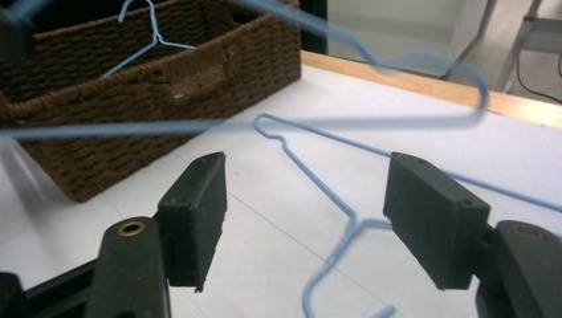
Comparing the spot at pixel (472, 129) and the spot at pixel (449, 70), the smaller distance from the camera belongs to the spot at pixel (472, 129).
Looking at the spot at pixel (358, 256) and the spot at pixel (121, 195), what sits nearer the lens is the spot at pixel (358, 256).
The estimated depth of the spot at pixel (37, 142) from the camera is 26.3 cm.
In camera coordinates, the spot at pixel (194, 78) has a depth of 35.9 cm.
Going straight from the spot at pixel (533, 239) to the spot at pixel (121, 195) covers 34.7 cm.
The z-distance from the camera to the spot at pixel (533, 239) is 6.1 cm.
